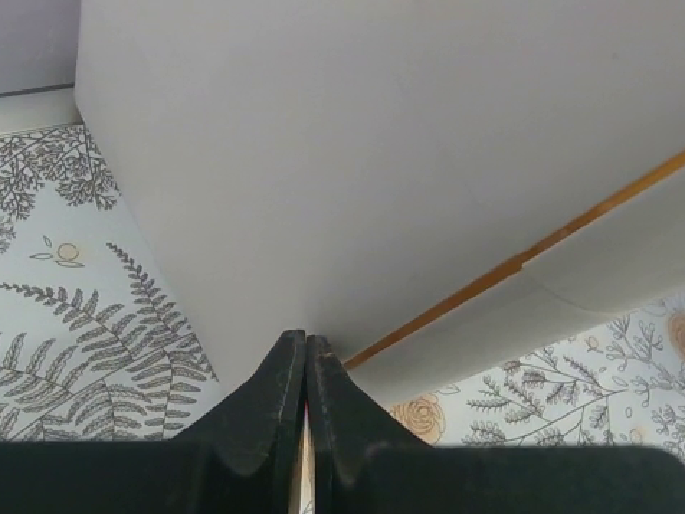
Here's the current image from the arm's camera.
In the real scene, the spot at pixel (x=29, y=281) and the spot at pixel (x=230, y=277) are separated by nine centimetres, point to point.
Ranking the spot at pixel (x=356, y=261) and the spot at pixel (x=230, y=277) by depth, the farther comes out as the spot at pixel (x=230, y=277).
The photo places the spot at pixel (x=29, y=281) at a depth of twenty centimetres.
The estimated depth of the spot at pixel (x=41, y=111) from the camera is twenty-four centimetres.
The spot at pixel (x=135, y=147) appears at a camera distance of twenty centimetres.
